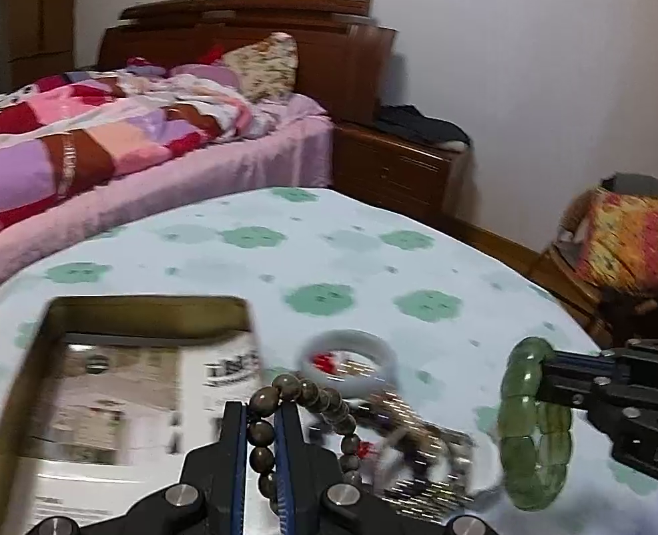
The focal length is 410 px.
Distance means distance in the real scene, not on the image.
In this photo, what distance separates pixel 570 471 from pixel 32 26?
3767 millimetres

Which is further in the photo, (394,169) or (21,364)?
(394,169)

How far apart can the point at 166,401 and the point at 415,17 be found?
6.519 feet

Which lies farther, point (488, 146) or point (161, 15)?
point (161, 15)

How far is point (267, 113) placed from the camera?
1487mm

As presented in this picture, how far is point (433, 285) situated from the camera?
1.380 ft

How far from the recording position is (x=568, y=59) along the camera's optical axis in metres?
1.435

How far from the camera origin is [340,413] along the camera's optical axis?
0.469ft

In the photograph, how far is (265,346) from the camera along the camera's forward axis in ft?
1.031

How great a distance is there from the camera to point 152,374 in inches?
10.30

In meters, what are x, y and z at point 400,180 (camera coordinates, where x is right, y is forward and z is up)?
(0.303, 1.663, 0.358)

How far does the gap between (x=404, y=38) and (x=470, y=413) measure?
1912 mm

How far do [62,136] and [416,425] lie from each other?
104.3cm

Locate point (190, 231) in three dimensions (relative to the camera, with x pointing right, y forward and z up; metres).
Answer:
(-0.151, 0.434, 0.041)

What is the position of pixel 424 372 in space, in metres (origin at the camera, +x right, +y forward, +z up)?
(0.078, 0.315, -0.081)

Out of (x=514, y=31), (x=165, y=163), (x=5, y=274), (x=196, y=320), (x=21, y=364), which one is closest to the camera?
(x=21, y=364)

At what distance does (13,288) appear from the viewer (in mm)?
301

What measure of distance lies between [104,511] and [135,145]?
3.435 feet

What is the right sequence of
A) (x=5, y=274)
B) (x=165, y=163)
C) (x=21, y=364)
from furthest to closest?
(x=165, y=163) > (x=5, y=274) > (x=21, y=364)

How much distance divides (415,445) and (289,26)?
79.59 inches

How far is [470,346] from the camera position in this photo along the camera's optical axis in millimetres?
349

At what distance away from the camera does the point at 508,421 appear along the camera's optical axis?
0.144m

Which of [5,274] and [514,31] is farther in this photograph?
[514,31]
